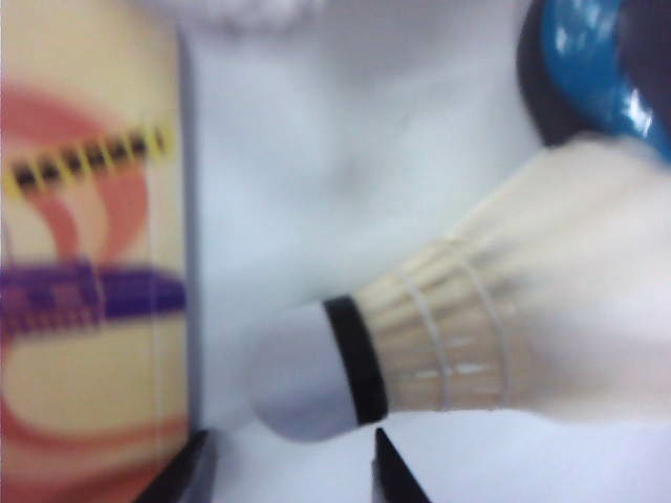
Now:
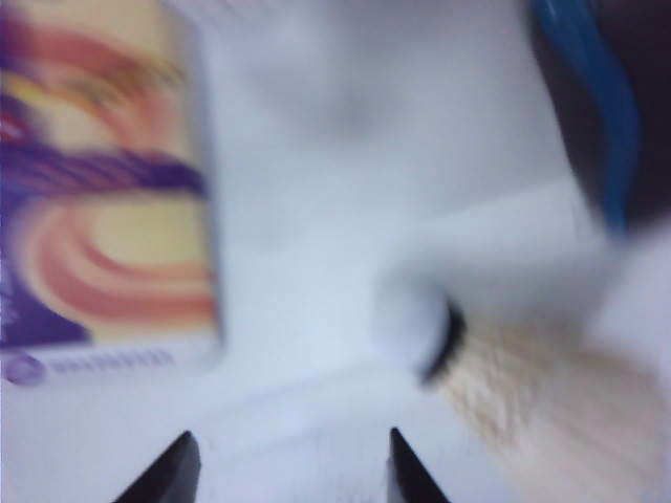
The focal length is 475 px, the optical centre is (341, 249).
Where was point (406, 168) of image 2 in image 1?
[410, 243]
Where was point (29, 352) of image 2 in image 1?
out of view
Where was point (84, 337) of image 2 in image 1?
out of view
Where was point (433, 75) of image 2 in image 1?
[431, 133]
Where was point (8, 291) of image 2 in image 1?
out of view
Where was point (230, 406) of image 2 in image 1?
out of view
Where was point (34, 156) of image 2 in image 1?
out of view
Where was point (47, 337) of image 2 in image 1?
out of view
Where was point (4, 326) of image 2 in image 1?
out of view
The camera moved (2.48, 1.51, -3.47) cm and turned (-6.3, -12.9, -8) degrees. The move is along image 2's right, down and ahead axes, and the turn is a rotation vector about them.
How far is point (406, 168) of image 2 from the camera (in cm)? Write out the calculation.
Match in image 1: (410, 243)
Lens distortion: small
Without the rotation = (410, 243) rotated by (6.3, 12.9, 8) degrees = (529, 207)
Parallax in x = 529 - 406 = 123 px
Pixels from centre = 529 - 341 = 188 px
Depth = (focal length * move right - pixels from centre * move ahead) / parallax = (475 * 2.48 - 188 * (-3.47)) / 123 = (1178 - (-652.36)) / 123 = 1830.36 / 123 = 14.9 cm
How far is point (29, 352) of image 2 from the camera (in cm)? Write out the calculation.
Match in image 1: out of view, so can't triangulate
Depth ~ 13.8 cm
